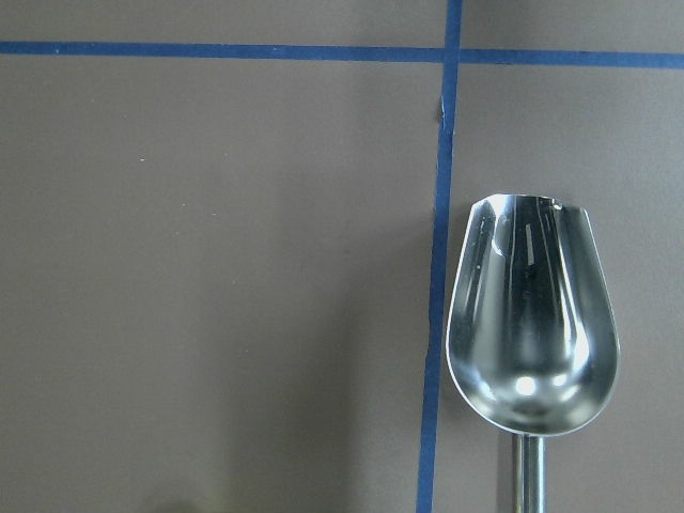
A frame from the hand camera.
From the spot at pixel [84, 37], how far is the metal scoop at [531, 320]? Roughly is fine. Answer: 37 cm
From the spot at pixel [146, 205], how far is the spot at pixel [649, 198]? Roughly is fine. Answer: 34 cm
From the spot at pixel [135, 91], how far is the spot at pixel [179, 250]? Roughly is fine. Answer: 12 cm
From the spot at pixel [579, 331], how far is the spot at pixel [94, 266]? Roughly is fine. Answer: 33 cm
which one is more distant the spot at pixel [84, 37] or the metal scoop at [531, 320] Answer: The spot at pixel [84, 37]
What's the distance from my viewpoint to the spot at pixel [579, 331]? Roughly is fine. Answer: 30 cm
